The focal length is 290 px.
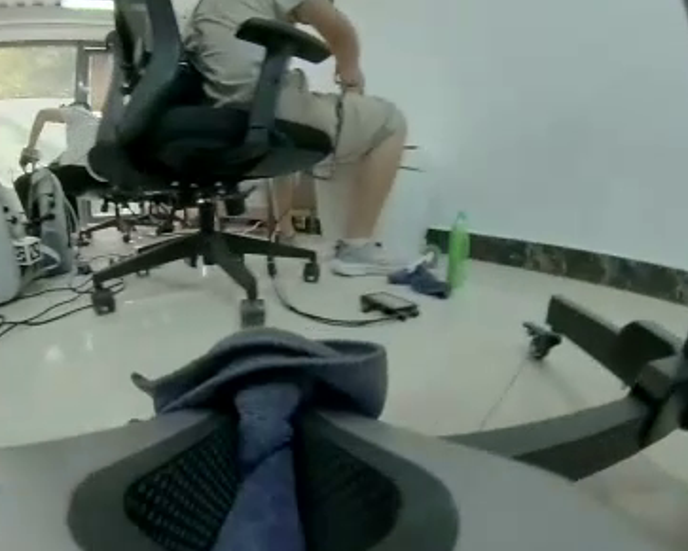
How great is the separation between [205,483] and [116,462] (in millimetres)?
36

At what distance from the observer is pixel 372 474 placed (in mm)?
67

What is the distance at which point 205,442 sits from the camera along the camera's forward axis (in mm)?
75

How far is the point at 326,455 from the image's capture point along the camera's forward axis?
8.5cm

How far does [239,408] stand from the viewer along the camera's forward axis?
0.093 metres

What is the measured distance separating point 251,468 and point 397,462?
2.46 inches

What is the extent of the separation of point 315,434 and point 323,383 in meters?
0.018

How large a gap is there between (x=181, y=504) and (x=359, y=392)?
70mm

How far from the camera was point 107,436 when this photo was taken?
5.7cm

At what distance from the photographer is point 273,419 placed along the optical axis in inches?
3.75

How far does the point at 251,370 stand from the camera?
9.3cm

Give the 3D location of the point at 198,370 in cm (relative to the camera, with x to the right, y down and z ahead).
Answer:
(-5.2, 3.6, 9.3)

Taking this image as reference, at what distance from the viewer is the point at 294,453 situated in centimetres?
10.0

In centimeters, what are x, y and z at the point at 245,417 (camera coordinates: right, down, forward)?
(-3.4, 5.2, 9.3)
